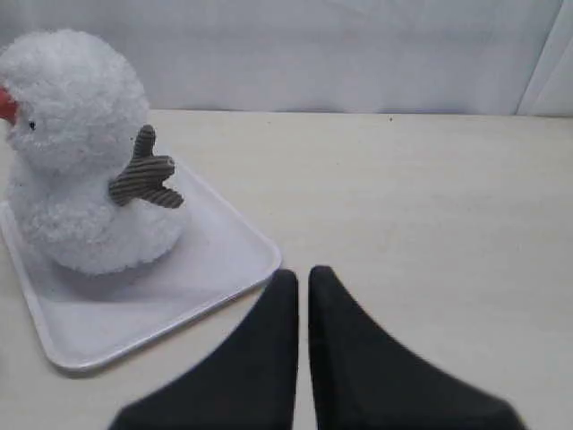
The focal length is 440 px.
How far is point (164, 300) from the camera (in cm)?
36.4
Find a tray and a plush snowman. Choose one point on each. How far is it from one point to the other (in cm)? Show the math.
Tray: pixel (92, 320), depth ≈ 34.7 cm
Plush snowman: pixel (92, 203), depth ≈ 31.6 cm
Offset in the image plane ≈ 9.2 cm
Depth offset = 34.7 - 31.6 = 3.1 cm
Distance = √(offset in the image plane² + depth offset²) = √(9.2² + 3.1²) = 9.7 cm
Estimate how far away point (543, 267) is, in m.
0.415
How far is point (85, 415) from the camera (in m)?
0.285
